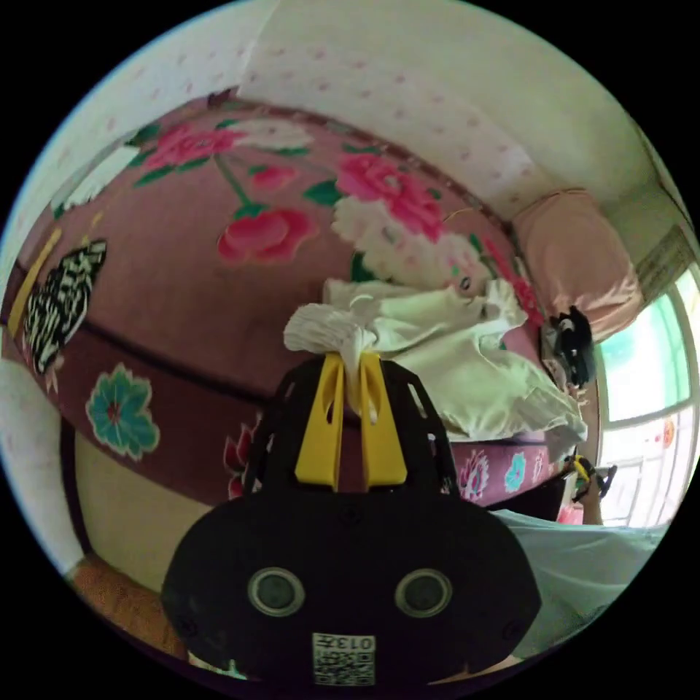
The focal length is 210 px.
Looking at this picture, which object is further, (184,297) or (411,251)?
(411,251)

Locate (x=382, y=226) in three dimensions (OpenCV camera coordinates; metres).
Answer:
(0.094, -0.416, 0.583)

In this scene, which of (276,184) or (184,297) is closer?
(184,297)

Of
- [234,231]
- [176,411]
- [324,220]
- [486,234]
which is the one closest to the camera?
[176,411]

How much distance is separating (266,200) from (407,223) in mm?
491

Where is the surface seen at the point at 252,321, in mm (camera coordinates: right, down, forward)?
(-184, -62, 348)

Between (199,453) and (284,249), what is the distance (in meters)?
0.441

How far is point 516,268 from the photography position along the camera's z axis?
1065 millimetres

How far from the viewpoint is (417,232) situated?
0.657m

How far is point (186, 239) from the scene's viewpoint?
0.329m

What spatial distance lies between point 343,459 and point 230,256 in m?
0.465

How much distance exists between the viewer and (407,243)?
60.3 centimetres

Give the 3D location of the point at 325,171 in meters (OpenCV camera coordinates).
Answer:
(-0.103, -0.686, 0.581)

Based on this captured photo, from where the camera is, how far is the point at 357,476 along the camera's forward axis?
337mm

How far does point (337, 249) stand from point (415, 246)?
300mm

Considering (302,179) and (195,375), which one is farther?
(302,179)

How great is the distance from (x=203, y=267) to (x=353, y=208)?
48.2 cm

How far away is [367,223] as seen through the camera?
56.0 cm

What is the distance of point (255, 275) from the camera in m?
0.375

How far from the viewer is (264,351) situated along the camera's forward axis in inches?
13.46

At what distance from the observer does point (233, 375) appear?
0.310 meters

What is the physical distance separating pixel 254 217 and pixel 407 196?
69.0 centimetres

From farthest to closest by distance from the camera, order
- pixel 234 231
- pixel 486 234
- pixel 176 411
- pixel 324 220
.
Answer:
1. pixel 486 234
2. pixel 324 220
3. pixel 234 231
4. pixel 176 411
